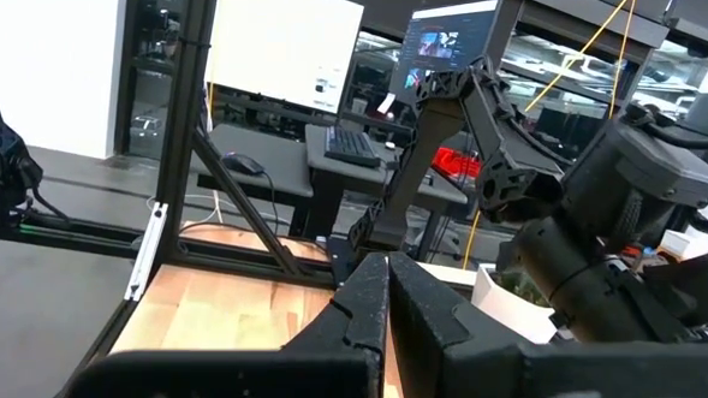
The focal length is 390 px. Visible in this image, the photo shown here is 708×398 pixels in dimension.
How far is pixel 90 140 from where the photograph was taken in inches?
132.90

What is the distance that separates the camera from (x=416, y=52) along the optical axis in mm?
1361

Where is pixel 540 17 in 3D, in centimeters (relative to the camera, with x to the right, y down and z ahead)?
(172.9, -168.6, 364.6)

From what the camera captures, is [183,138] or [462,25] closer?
[183,138]

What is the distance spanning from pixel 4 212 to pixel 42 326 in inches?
50.39

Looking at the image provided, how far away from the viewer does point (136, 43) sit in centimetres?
343.4

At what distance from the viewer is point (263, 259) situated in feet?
2.441

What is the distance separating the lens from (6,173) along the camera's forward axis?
0.579 metres

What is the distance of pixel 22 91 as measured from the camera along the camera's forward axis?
10.354ft

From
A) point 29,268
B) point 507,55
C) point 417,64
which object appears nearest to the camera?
point 417,64

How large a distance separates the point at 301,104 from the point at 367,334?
3.466 m

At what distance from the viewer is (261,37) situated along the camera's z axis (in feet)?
10.519

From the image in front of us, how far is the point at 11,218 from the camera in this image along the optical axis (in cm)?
62.1

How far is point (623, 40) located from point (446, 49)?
12.301 feet

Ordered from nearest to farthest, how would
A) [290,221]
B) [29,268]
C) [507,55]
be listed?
[290,221] → [29,268] → [507,55]

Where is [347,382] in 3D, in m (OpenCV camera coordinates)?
(-0.001, 0.017, 0.036)

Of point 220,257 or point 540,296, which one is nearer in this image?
point 540,296

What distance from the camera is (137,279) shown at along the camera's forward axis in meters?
0.574

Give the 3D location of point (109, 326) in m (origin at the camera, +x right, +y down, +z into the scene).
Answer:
(-0.314, 0.164, 0.497)

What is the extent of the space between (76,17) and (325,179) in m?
3.240

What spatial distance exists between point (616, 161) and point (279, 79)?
10.902ft

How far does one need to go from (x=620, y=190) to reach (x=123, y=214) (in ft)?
9.705

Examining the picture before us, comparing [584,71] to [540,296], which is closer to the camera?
[540,296]
